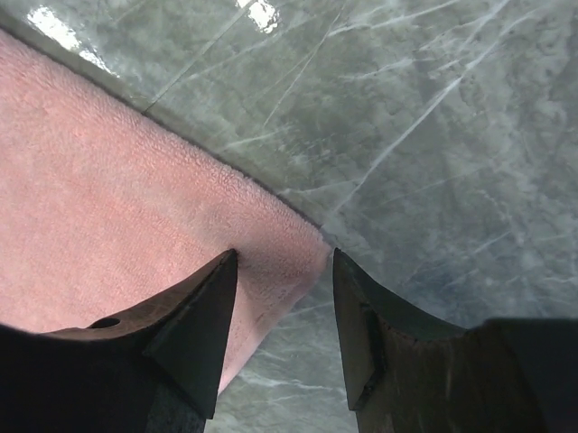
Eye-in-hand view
So how far away from us is pixel (105, 308) in this picture? I need it in centimetres.
Answer:
16.2 cm.
So how far away from us is pixel (252, 185) in this picture? I need it in centimetres.
Answer:
14.5 cm.
So how far away from us is pixel (120, 179) in this picture? I need it in centimetres.
Answer:
14.1 cm.
